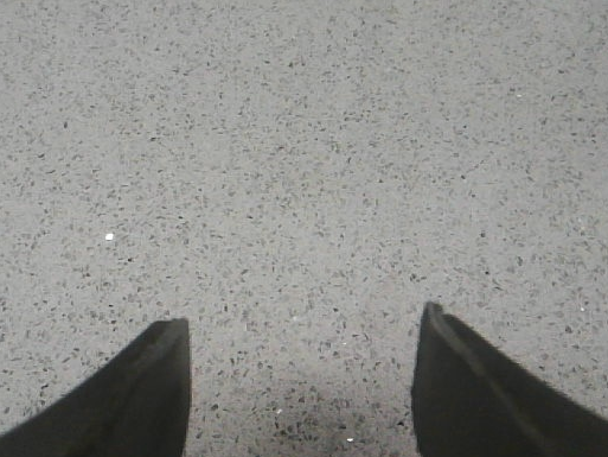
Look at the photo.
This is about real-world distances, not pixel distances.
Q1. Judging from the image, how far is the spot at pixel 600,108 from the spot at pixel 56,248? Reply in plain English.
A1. The distance of the spot at pixel 600,108 from the spot at pixel 56,248 is about 286 millimeters.

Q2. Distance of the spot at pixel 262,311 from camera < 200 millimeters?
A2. no

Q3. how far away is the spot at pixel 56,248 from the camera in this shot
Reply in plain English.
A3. The distance between the lens and the spot at pixel 56,248 is 274 millimeters.

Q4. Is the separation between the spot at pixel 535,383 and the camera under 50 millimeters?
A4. no

